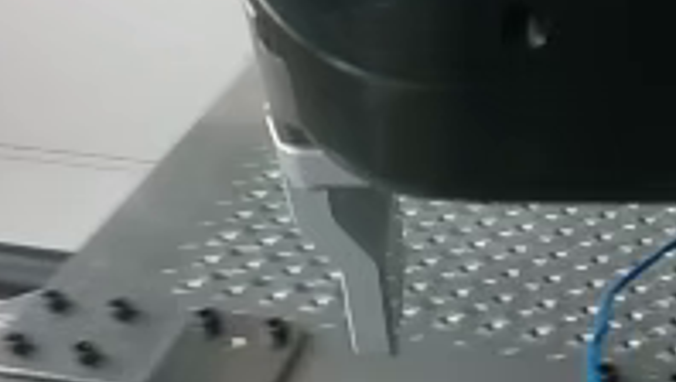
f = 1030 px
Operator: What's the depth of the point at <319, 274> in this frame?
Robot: About 19.1 inches
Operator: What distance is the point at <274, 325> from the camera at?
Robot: About 17.5 inches
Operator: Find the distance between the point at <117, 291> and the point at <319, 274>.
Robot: About 3.5 inches
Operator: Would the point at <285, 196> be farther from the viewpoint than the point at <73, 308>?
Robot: Yes
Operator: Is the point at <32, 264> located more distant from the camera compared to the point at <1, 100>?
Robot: No
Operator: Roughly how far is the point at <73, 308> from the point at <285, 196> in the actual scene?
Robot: About 4.9 inches
